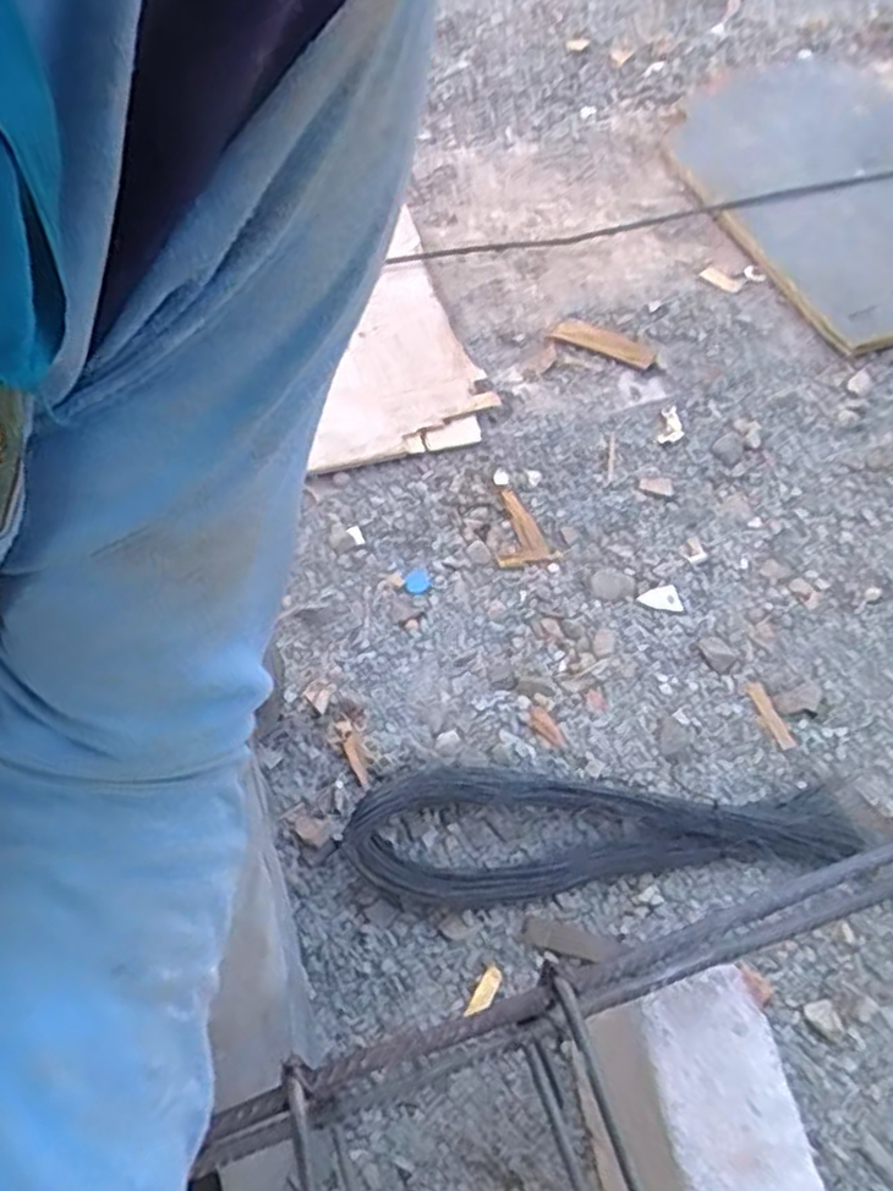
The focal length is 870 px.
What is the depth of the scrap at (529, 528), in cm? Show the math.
Opposite edges: (508, 487), (508, 568)
Real span ≈ 8.5 cm
Span in pixels = 568 - 487 = 81 px
Depth = focal length · real span / span in pixels = 870 · 8.5 / 81 = 91.3 cm
